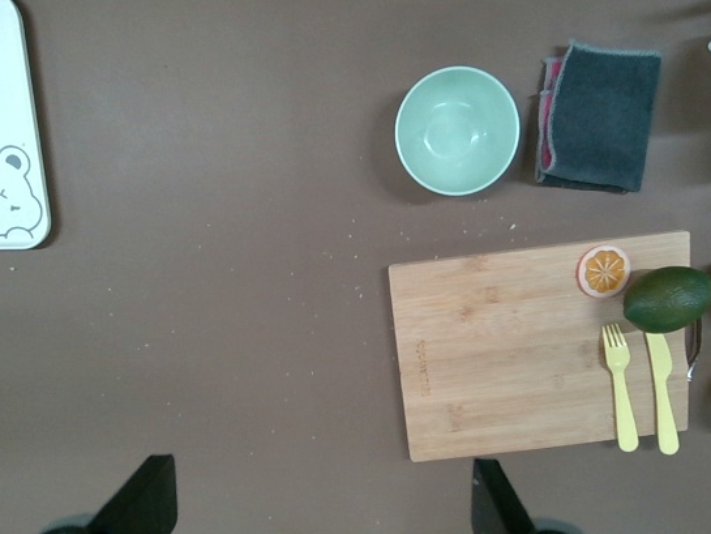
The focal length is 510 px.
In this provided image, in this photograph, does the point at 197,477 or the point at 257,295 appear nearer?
the point at 257,295

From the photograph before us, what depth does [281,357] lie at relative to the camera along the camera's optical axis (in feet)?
1.918

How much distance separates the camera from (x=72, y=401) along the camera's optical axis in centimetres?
60.1

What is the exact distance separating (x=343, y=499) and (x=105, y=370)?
12.87 inches

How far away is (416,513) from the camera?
0.612 m

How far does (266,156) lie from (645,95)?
15.61 inches

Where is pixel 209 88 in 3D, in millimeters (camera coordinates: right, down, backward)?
(-154, -188, -539)

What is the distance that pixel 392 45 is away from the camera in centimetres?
52.8

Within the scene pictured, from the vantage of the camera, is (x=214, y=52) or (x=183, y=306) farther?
(x=183, y=306)

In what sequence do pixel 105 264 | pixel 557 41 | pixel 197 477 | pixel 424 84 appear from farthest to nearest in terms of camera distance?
pixel 197 477
pixel 105 264
pixel 557 41
pixel 424 84

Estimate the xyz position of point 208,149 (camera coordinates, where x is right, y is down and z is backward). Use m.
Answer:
(-0.158, -0.126, -0.550)

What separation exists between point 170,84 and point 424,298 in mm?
354

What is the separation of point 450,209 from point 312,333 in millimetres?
208

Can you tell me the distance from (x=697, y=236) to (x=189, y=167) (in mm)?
561

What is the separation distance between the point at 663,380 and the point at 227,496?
0.535 meters

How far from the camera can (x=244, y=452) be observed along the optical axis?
60.5 cm

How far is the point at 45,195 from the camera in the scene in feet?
1.824

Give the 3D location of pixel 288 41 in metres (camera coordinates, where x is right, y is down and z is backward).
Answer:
(-0.069, -0.233, -0.530)

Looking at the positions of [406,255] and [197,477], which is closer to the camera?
[406,255]

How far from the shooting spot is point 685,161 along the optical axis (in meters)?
0.537

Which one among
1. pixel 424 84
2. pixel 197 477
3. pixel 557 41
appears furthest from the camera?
pixel 197 477

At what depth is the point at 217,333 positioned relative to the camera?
0.582 meters

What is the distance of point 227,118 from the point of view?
544 mm
